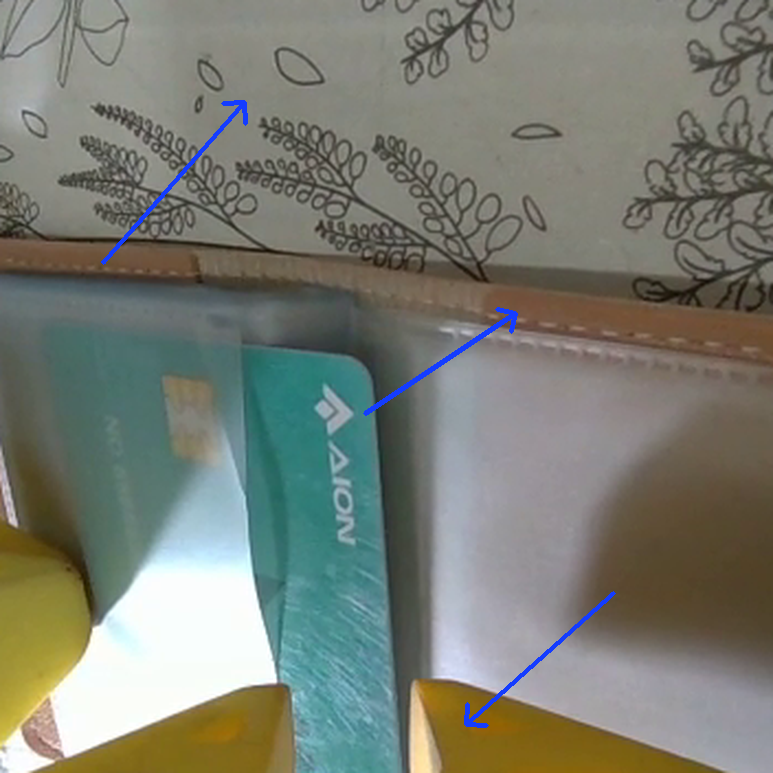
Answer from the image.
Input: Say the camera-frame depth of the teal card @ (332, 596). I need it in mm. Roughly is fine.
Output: 105
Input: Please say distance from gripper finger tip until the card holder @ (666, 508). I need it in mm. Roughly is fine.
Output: 40
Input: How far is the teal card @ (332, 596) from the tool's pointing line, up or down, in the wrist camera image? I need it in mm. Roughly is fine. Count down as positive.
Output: -5
